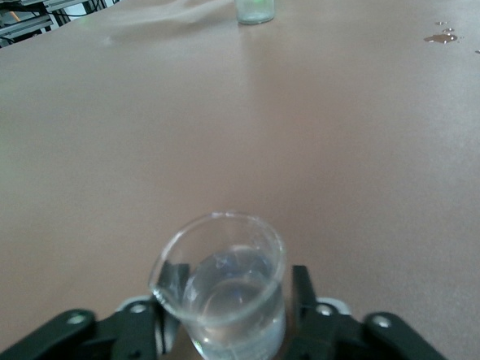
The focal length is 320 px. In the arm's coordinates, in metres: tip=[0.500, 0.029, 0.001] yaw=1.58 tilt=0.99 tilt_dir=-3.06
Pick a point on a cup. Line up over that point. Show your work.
Cup: pixel (216, 276)
Going straight down, the gripper lands at: (241, 280)
Offset right in the image ≈ -0.011 m
Offset up in the image ≈ -0.001 m
Image right, in the arm's axes = (cos(yaw), sin(yaw)) = (cos(1.58), sin(1.58)) = (-0.009, 1.000)
Image up, in the arm's axes = (-sin(yaw), cos(yaw)) = (-1.000, -0.009)
Move = offset right · image right + offset up · image up = -0.011 · (-0.009, 1.000) + (-0.001) · (-1.000, -0.009) = (0.001, -0.011) m
Target = tip + move = (0.500, 0.029) + (0.001, -0.011) = (0.501, 0.018) m
Distance to move = √(0.001² + (-0.011)²) = 0.011 m
Lined up already (within 0.02 m)? 0.011 < 0.02, so yes
